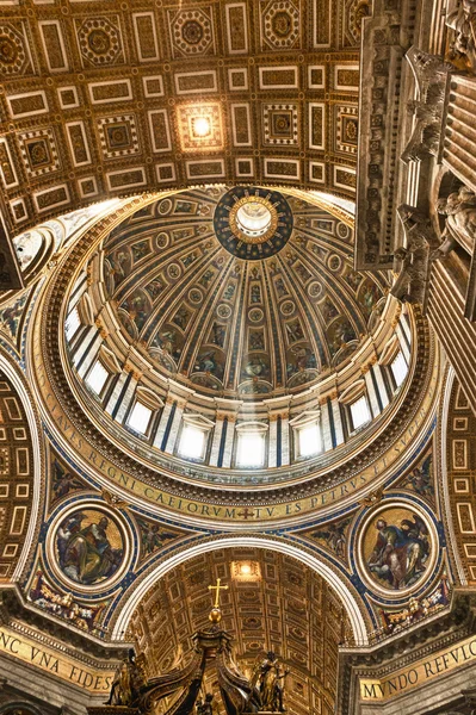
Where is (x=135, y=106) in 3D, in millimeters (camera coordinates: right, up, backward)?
(-2269, 5553, -14141)

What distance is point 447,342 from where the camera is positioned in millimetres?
10867

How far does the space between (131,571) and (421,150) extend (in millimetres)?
15160

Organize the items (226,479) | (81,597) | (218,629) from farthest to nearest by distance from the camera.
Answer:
(226,479) > (81,597) > (218,629)

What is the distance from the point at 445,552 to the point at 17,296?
1381 centimetres

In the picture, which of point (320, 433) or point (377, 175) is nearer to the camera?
point (377, 175)

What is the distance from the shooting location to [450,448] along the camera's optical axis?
17.9m

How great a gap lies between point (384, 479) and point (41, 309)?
38.7 ft

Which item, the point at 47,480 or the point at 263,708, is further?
the point at 47,480

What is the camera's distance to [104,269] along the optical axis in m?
26.1

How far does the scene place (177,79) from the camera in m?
13.9

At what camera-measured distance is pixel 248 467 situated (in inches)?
963

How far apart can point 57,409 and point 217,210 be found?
46.6 feet

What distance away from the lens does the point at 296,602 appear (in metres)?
21.6

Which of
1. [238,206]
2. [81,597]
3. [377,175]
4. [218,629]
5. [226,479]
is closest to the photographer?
[377,175]

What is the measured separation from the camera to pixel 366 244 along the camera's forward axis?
13.3 metres

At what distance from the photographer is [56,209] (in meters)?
14.6

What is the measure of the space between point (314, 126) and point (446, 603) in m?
12.2

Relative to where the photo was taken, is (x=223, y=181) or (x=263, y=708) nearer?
(x=263, y=708)

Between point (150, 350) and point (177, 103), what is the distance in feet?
49.1

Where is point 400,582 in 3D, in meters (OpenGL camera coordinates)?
(4.62, -6.41, -18.22)

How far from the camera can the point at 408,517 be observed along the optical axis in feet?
62.0

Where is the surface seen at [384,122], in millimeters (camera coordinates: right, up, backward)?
(2713, 4355, -11820)
